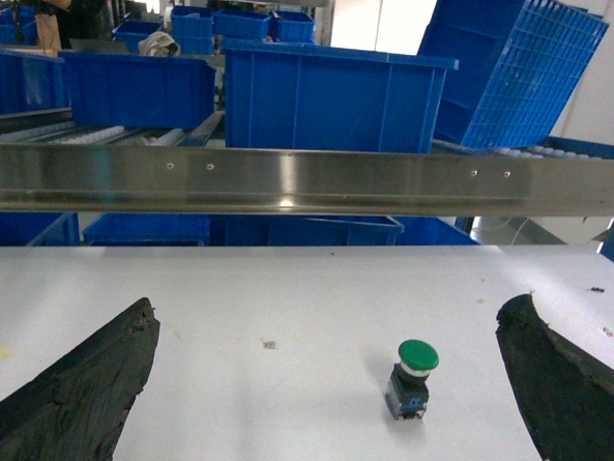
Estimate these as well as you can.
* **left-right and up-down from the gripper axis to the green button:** right 10.8 cm and down 22.8 cm
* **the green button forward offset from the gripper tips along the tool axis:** 19.3 cm
